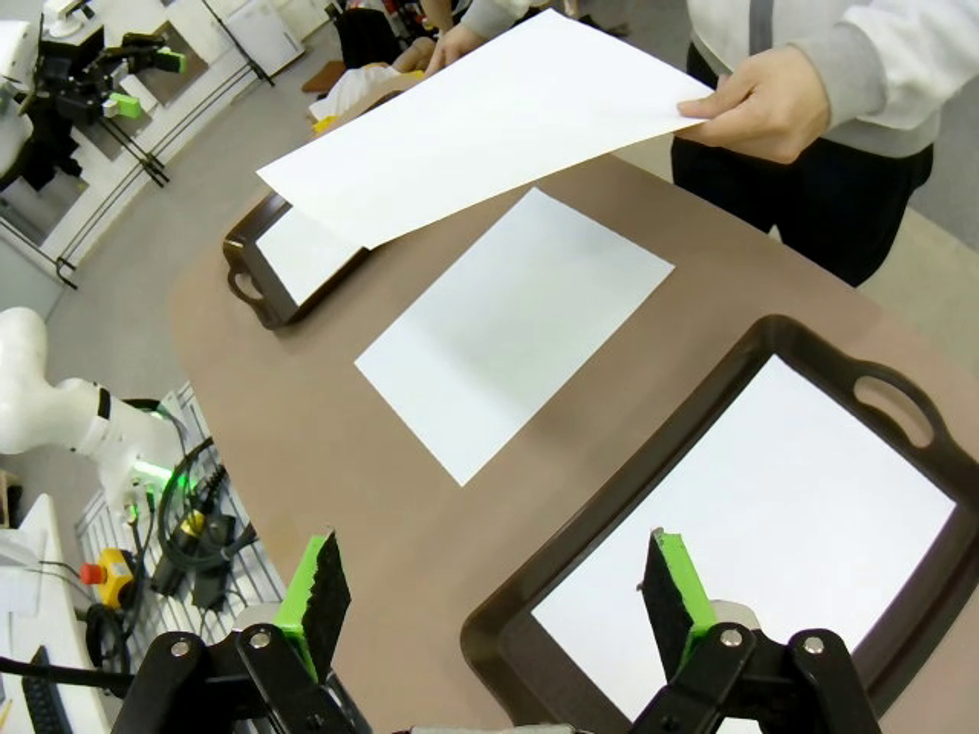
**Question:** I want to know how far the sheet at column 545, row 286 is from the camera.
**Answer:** 56.2 cm

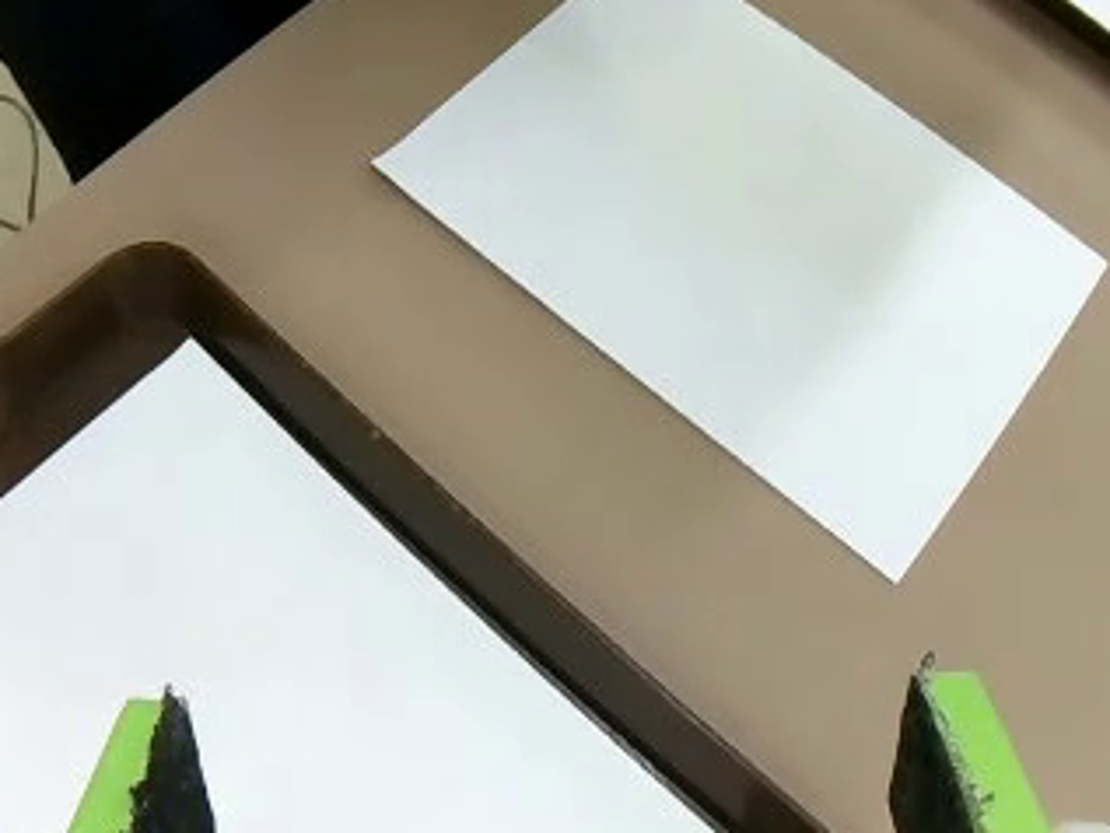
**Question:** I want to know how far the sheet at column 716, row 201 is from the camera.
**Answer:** 57.9 cm

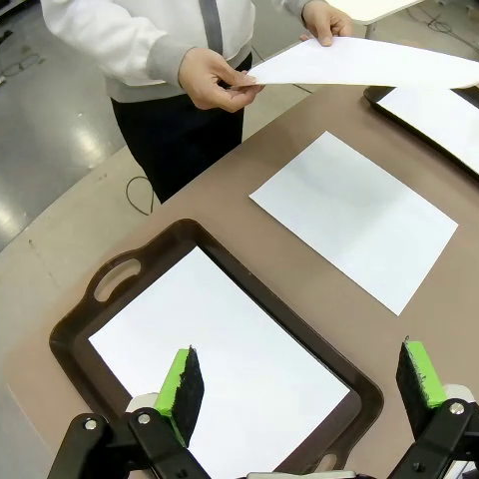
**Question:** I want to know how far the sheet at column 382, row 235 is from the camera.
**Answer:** 56.1 cm

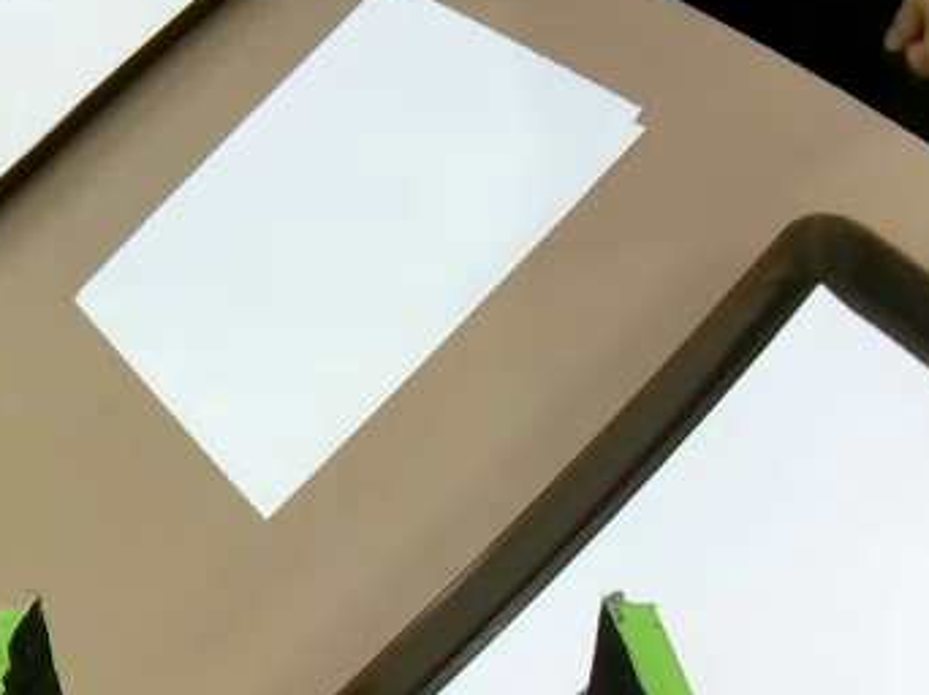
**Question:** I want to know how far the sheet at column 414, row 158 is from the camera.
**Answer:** 56.5 cm

